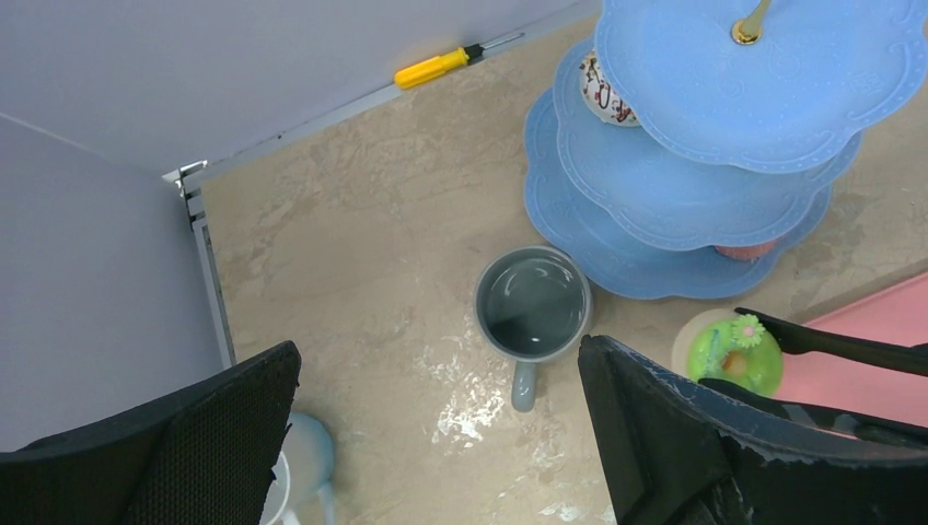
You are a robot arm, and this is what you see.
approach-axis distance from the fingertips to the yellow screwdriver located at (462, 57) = 0.421 meters
